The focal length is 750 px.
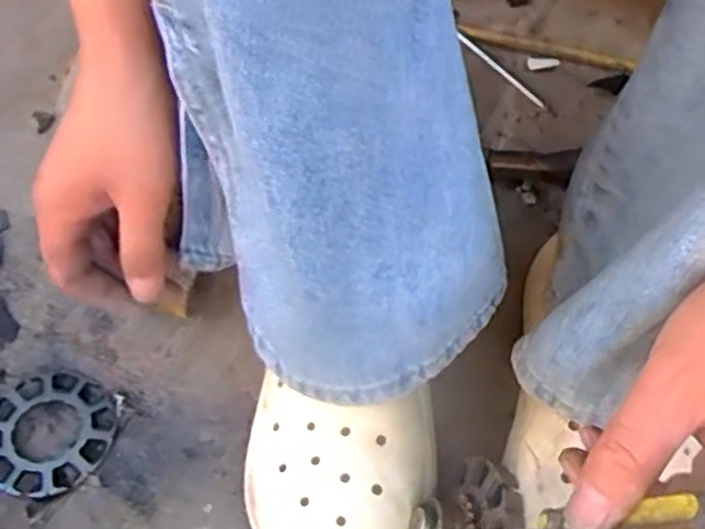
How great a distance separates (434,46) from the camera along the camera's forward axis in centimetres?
24.3

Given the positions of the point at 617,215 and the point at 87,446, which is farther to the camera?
the point at 87,446

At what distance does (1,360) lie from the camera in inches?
19.12

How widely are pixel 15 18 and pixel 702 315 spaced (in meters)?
0.636

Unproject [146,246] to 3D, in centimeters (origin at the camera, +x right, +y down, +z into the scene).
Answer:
(-9.9, -0.9, 36.3)

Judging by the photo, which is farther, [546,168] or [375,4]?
[546,168]

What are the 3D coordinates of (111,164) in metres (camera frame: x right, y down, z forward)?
(-0.110, -0.046, 0.344)

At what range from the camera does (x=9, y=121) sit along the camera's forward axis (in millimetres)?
601

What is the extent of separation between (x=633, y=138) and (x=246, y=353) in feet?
0.889

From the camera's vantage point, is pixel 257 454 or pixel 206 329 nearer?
pixel 257 454

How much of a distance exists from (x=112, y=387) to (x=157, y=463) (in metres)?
0.060

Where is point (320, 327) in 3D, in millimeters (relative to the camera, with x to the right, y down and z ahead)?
(-13, 26, 307)

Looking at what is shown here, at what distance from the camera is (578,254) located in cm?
38.9

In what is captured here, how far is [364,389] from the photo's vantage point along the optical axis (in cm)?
33.9

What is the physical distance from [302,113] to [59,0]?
0.518m

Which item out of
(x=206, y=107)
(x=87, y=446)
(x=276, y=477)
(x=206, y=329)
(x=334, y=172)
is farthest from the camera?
(x=206, y=329)

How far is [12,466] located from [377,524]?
0.222 m

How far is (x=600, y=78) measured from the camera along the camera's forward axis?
0.588 metres

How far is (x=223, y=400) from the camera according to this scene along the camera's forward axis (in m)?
0.465

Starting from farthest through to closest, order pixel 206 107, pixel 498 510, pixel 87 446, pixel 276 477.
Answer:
1. pixel 87 446
2. pixel 276 477
3. pixel 498 510
4. pixel 206 107

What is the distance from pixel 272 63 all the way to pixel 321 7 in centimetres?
2.3

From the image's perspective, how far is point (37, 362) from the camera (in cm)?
48.3

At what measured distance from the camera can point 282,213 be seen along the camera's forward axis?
0.890 ft
